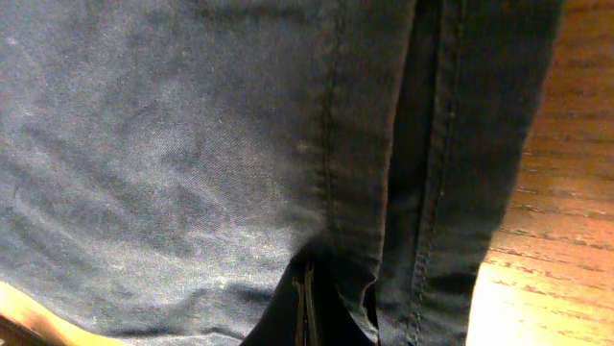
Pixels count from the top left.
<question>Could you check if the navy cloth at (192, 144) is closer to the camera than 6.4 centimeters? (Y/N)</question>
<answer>N.</answer>
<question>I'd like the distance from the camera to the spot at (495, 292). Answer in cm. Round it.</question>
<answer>7</answer>
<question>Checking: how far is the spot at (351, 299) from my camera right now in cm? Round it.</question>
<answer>9</answer>
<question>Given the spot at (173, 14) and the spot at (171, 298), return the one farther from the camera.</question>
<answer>spot at (171, 298)</answer>
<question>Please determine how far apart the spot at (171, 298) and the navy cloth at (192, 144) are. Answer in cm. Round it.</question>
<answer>9</answer>
